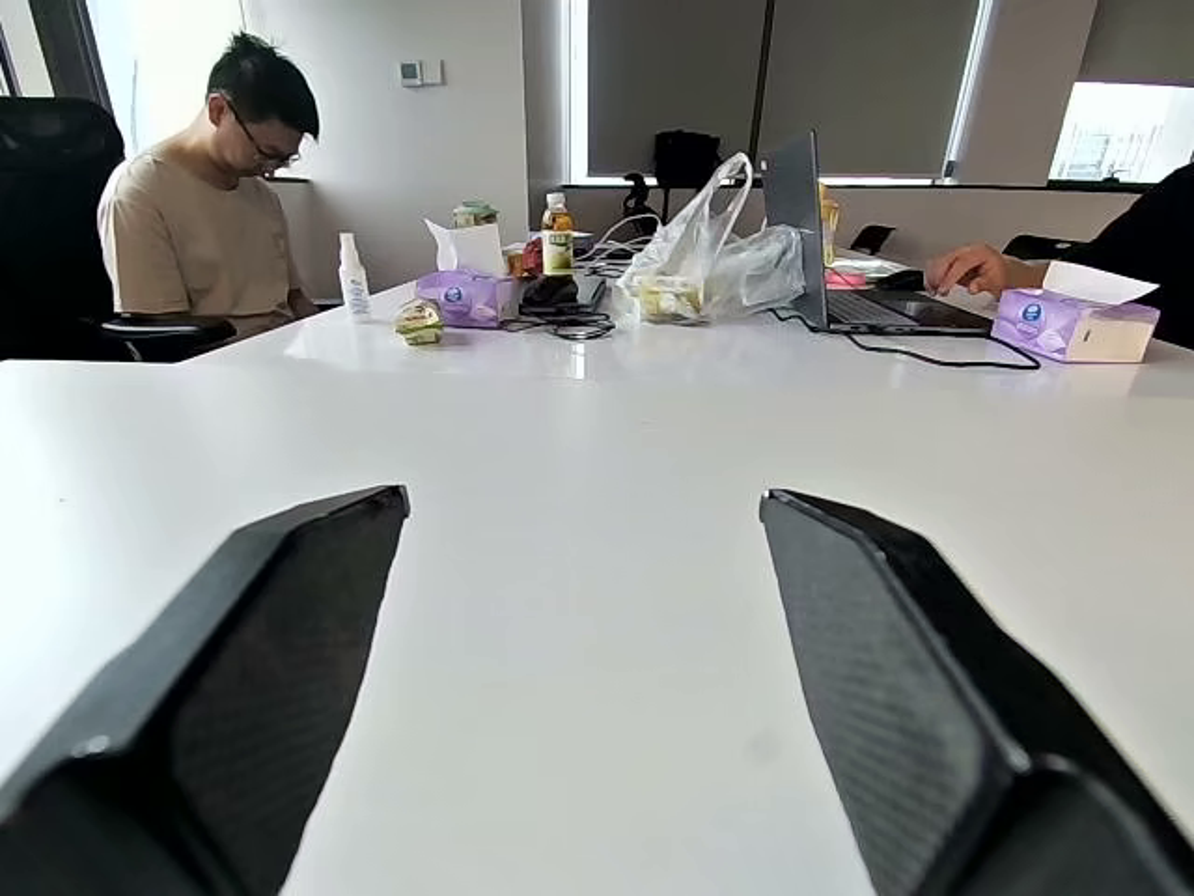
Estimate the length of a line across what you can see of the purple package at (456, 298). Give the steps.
Real size ≈ 12.4 cm
Edges: (424, 298), (515, 298)
Size in pixels = 515 - 424 = 91 px
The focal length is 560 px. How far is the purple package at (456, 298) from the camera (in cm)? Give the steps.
Depth = focal length × real size / size in pixels = 560 × 12.4 / 91 = 76.3 cm
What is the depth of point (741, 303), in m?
0.84
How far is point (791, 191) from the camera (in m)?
0.80
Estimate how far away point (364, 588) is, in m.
0.09
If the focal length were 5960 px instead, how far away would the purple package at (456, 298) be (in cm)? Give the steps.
Depth = focal length × real size / size in pixels = 5960 × 12.4 / 91 = 812.1 cm
